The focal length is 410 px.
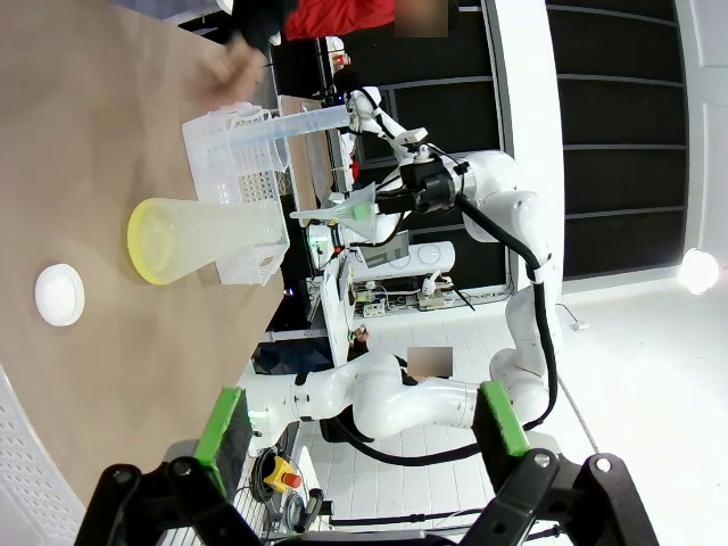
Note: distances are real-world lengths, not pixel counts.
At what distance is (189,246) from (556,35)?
4.82 metres

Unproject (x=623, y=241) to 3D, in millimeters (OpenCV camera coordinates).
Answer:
(3456, -519, 4665)

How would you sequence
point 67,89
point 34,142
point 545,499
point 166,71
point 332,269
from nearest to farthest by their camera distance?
point 545,499 → point 34,142 → point 67,89 → point 166,71 → point 332,269

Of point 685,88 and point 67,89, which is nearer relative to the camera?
point 67,89

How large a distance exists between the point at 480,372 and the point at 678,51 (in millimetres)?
4693

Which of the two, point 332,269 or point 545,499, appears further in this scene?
point 332,269

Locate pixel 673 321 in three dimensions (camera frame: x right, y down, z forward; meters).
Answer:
(3.811, 0.492, 4.000)

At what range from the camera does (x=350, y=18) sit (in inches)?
71.85

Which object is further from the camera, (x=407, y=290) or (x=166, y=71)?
(x=407, y=290)

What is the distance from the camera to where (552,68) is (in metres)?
3.80

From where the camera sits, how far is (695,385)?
3028 mm

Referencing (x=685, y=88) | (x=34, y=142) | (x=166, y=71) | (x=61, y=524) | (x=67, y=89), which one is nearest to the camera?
(x=61, y=524)

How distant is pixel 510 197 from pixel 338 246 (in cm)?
143.3

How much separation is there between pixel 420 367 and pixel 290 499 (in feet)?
5.62

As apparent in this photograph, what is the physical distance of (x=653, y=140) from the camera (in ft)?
13.13

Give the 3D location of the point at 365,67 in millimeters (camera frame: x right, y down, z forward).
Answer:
(43, -2452, 4309)

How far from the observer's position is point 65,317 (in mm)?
286

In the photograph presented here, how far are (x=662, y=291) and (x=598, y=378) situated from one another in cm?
216.6

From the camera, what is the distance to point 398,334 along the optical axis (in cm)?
491.6

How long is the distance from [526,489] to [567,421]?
12.541 feet

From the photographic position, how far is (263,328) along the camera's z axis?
0.82 metres

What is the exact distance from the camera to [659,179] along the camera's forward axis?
4.21 m

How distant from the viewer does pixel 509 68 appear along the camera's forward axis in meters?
3.88
